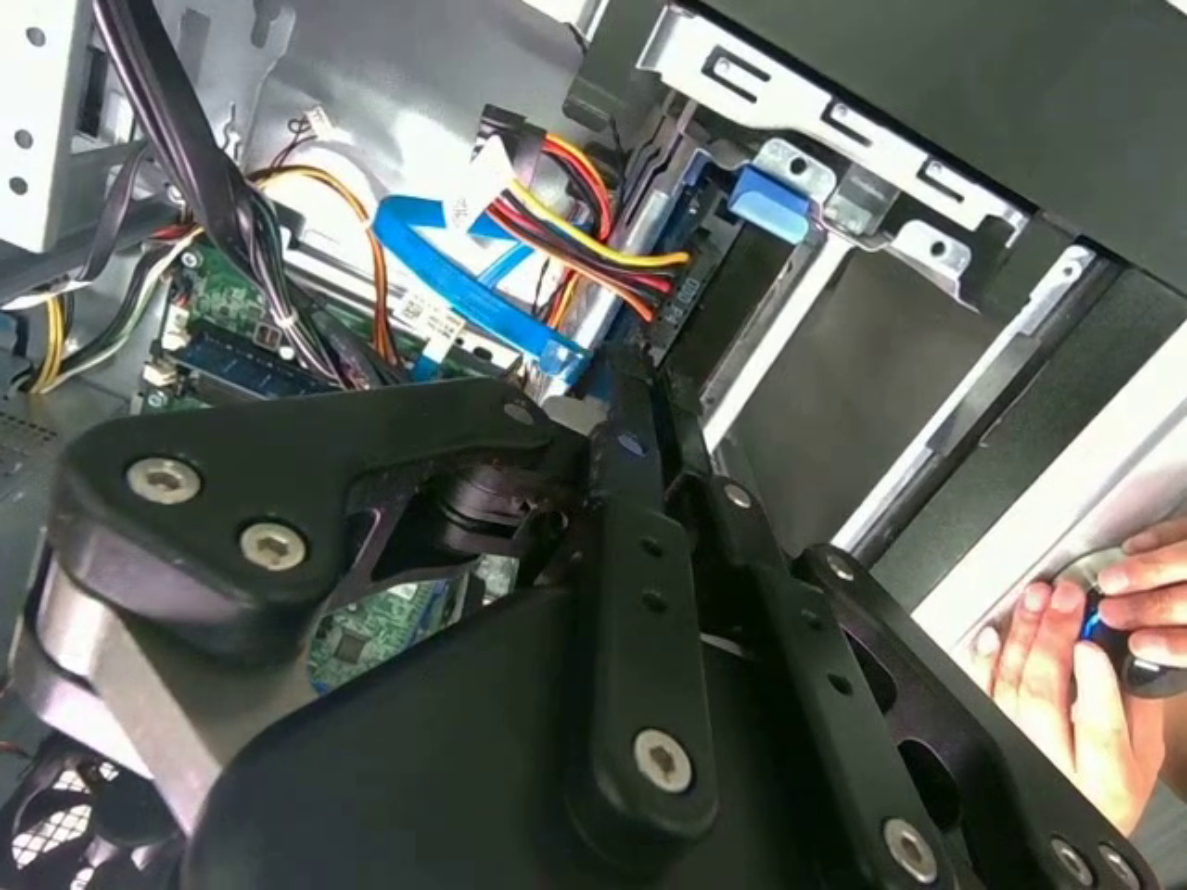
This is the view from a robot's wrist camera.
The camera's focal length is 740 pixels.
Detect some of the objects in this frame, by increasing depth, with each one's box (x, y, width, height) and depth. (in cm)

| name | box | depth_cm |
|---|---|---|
| black cable bundle | [95, 0, 282, 386] | 21.2 |
| black cable bundle | [76, 145, 74, 137] | 22.1 |
| green circuit board | [187, 247, 80, 90] | 31.0 |
| black cable bundle | [61, 245, 110, 130] | 31.3 |
| green circuit board | [139, 388, 69, 25] | 33.2 |
| green circuit board | [308, 582, 143, 110] | 40.1 |

